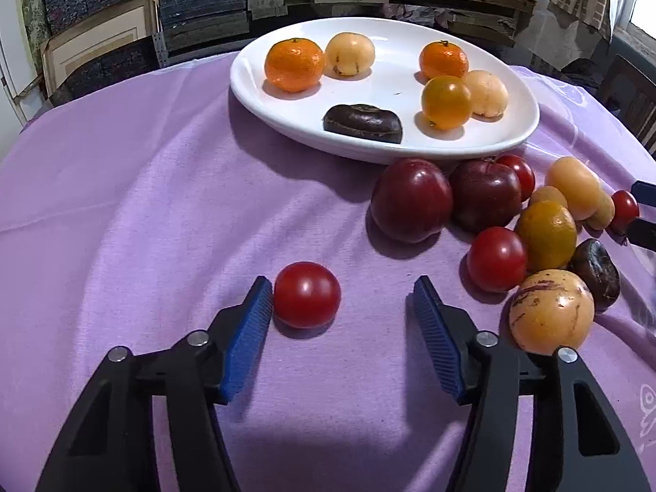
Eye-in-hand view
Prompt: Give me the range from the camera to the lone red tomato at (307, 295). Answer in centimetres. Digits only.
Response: 10.6

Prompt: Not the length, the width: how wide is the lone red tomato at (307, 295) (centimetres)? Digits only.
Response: 2.7

